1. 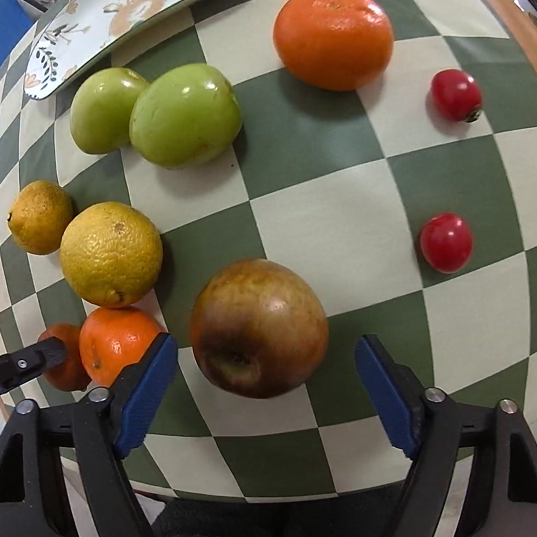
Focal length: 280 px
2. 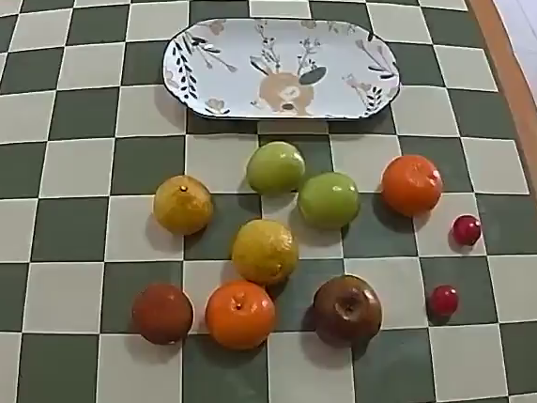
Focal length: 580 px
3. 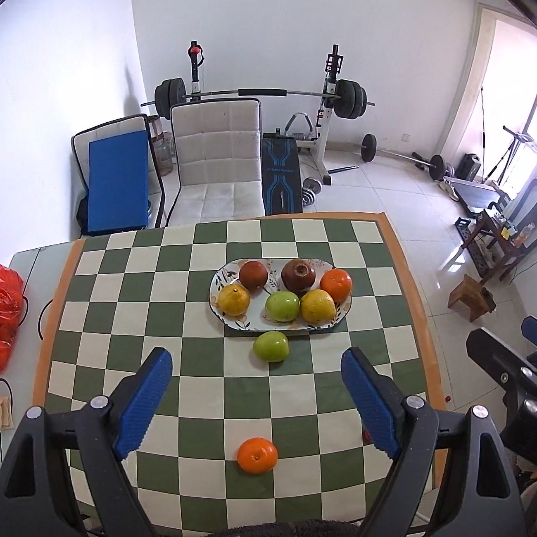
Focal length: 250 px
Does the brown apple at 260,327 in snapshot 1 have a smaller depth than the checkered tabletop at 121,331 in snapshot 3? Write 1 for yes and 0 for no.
1
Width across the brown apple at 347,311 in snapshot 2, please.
6.6 centimetres.
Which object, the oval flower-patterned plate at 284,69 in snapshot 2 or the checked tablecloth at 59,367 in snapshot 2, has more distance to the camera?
The oval flower-patterned plate.
